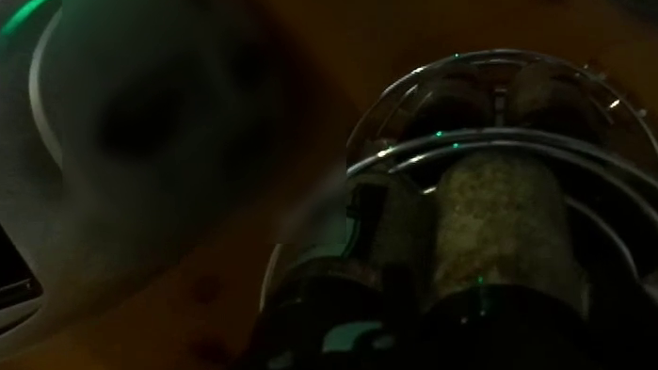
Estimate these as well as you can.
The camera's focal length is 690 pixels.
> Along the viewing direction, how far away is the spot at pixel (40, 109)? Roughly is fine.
roughly 254 millimetres
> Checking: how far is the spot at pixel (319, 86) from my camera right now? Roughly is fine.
roughly 413 millimetres
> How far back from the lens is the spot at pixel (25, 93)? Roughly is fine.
roughly 260 millimetres
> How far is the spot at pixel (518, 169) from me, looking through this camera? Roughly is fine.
roughly 216 millimetres
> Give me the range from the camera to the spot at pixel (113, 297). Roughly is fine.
roughly 302 millimetres
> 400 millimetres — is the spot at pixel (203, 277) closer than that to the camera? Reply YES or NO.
NO
